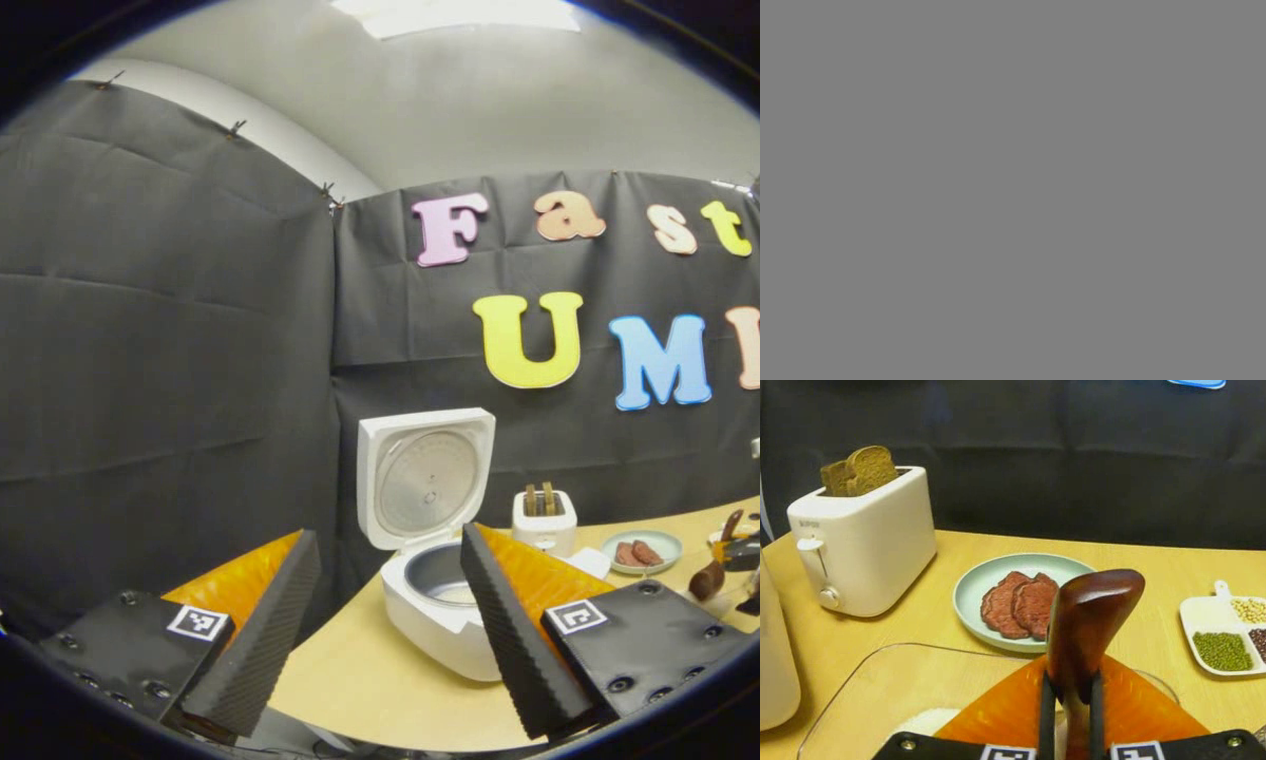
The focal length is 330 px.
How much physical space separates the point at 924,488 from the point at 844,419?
444mm

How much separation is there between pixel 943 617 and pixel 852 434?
587 millimetres

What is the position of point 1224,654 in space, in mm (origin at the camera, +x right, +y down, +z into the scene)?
(237, 123, 309)

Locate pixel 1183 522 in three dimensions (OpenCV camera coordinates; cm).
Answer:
(36.6, -10.9, 61.8)

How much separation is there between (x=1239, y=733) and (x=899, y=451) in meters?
0.78

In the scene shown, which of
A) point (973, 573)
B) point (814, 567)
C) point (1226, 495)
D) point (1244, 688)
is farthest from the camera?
point (1226, 495)

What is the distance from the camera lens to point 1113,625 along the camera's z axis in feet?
0.33

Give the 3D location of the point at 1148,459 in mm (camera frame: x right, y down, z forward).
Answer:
(269, -248, 570)

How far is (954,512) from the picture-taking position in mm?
729

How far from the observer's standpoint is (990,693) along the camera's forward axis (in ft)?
0.39

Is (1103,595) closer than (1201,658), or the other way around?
(1103,595)

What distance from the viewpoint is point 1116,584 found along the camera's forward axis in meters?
0.09

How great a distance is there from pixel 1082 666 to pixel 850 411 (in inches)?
32.40

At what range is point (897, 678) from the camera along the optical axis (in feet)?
1.07

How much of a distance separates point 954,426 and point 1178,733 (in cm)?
69.8

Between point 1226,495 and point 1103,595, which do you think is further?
point 1226,495

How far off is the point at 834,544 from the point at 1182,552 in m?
0.58

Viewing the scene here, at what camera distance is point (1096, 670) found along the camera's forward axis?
121 mm

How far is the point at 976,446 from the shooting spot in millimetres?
636

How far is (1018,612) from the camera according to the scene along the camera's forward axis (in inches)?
15.47

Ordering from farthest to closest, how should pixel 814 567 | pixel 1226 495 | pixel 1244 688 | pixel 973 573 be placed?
pixel 1226 495 > pixel 973 573 > pixel 814 567 > pixel 1244 688

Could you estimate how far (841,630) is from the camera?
1.280 ft
